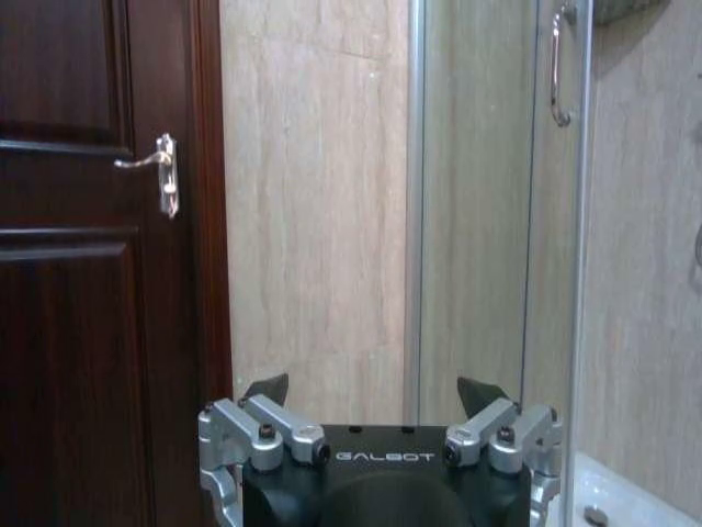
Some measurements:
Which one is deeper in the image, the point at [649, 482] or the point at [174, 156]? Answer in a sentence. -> Of the pair the point at [174, 156] and the point at [649, 482], the one farther out is the point at [649, 482].
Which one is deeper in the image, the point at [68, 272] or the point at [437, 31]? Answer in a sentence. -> Of the pair the point at [437, 31] and the point at [68, 272], the one farther out is the point at [437, 31].
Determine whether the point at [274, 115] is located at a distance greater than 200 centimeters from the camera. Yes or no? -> No
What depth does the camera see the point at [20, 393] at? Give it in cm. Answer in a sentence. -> The estimated depth of the point at [20, 393] from the camera is 75.3 centimeters.
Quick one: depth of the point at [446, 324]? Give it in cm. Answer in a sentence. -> The range from the camera to the point at [446, 324] is 90.9 centimeters.
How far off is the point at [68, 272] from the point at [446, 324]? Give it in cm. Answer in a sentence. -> The segment joining the point at [446, 324] and the point at [68, 272] has a length of 87.3 centimeters.
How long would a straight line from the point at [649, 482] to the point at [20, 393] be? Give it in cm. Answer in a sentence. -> Measured point to point, the point at [649, 482] and the point at [20, 393] are 174.2 centimeters apart.
